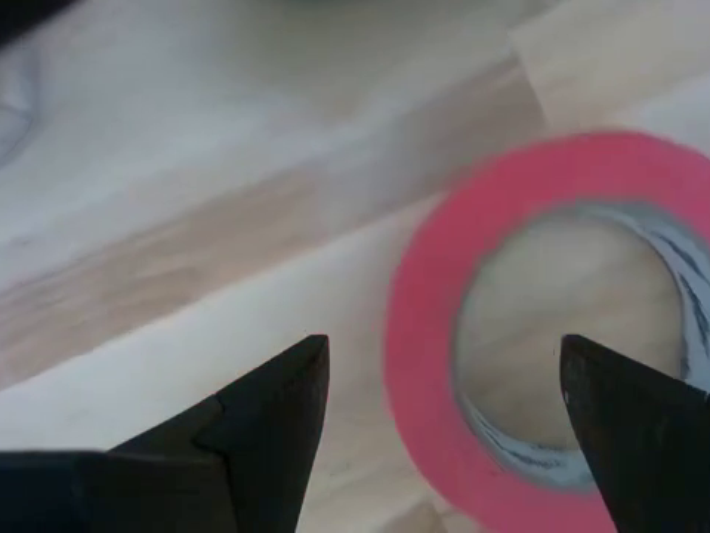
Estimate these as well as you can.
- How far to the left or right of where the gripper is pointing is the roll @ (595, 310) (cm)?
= right: 5.2
